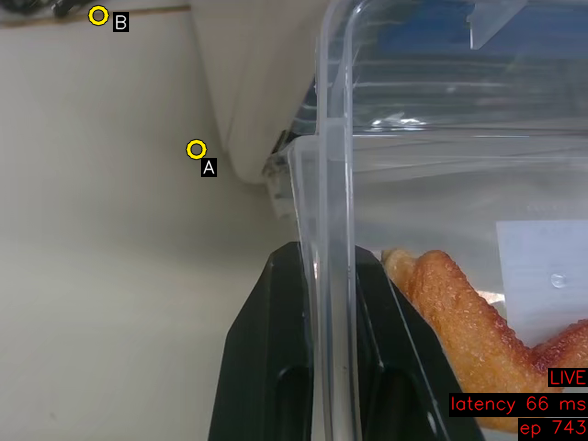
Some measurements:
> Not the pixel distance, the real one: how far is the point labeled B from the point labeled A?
~9.8cm
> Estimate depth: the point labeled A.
~17.0cm
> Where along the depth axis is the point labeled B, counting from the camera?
~19.0cm
